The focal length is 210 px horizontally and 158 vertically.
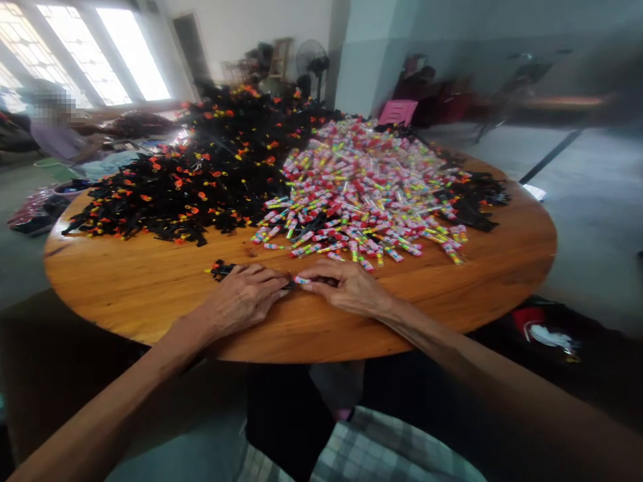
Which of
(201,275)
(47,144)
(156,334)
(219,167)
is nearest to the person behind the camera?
(156,334)

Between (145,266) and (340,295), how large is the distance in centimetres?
35.5

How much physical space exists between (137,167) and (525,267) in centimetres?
88.2

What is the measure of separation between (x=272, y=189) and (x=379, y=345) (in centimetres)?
39.6

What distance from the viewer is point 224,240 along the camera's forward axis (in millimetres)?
406

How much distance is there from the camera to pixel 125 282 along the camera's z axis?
30.7cm

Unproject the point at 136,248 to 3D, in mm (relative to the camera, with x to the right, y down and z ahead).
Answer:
(-379, 21, 368)

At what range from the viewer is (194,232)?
39.9cm

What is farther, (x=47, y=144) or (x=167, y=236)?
(x=47, y=144)

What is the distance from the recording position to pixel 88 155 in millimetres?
1305

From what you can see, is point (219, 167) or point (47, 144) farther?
point (47, 144)

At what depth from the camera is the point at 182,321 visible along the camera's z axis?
8.90 inches

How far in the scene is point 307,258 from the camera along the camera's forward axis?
0.380 m

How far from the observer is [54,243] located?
36.4cm

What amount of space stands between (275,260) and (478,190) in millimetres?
543

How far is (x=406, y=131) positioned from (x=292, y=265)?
0.639 metres

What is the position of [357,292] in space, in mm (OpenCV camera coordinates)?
(40, 82, 260)

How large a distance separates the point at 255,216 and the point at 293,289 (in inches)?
9.36

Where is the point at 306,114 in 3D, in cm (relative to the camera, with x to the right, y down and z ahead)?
(-4.4, -43.5, 54.1)

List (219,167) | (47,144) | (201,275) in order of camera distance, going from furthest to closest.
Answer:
1. (47,144)
2. (219,167)
3. (201,275)

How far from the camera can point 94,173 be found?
111.2 cm

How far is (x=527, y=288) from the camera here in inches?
14.68
